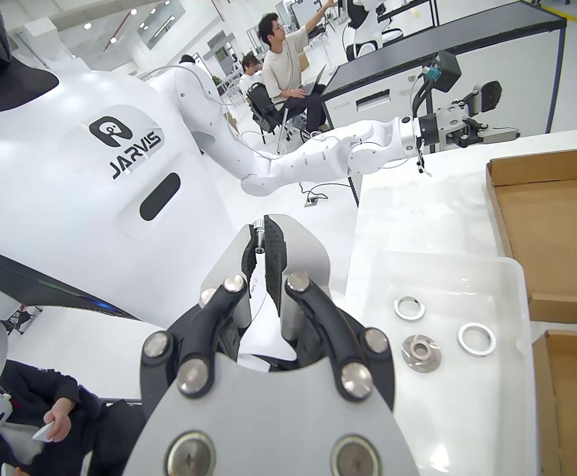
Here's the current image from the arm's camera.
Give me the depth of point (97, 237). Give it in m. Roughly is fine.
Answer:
Roughly 0.20 m from the viewpoint.
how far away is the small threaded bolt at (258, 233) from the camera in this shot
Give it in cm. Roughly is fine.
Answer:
Roughly 13 cm from the viewpoint.
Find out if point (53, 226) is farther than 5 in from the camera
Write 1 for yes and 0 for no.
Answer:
1
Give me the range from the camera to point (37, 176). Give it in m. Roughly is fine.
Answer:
It's roughly 0.17 m from the lens.
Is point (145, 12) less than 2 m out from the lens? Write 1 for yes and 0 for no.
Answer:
0
